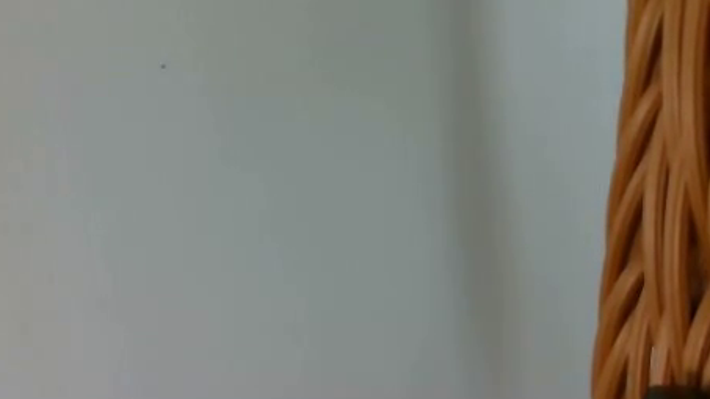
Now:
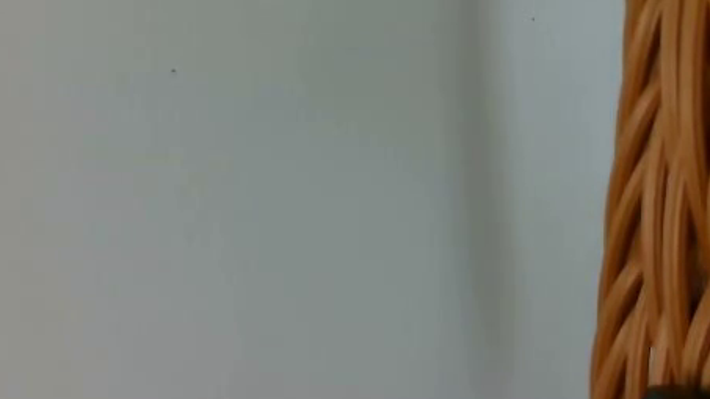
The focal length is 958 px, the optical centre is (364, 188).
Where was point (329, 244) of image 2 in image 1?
[329, 233]
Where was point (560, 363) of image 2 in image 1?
[567, 341]
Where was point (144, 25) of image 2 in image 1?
[131, 21]
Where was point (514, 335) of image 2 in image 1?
[520, 315]
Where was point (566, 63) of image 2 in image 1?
[560, 39]
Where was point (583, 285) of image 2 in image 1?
[587, 262]
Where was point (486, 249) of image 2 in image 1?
[487, 230]
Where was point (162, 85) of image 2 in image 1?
[151, 80]
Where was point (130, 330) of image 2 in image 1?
[133, 328]
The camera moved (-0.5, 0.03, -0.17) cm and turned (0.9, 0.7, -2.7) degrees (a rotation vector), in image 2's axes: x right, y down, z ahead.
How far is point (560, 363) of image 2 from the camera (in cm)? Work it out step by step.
Same point in image 1: (567, 341)
Lens distortion: small
With the camera's turn undone = (567, 341) rotated by (-0.9, -0.7, 2.7) degrees = (548, 365)
Shift in x = 548 − 560 = -12 px
Pixels from centre = 548 − 364 = 184 px
Depth = (focal length × move right − pixels from centre × move ahead) ÷ shift = (958 × (-0.5) − 184 × (-0.17)) ÷ (-12) = (-479 − (-31.28)) ÷ (-12) = -447.72 ÷ (-12) = 37.3 cm
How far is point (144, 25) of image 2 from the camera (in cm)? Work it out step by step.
Same point in image 1: (131, 21)
Lens distortion: small
With the camera's turn undone = (131, 21) rotated by (-0.9, -0.7, 2.7) degrees = (127, 25)
Shift in x = 127 − 144 = -17 px
Pixels from centre = 127 − 364 = -237 px
Depth = (focal length × move right − pixels from centre × move ahead) ÷ shift = (958 × (-0.5) − (-237) × (-0.17)) ÷ (-17) = (-479 − 40.29) ÷ (-17) = -519.29 ÷ (-17) = 30.5 cm
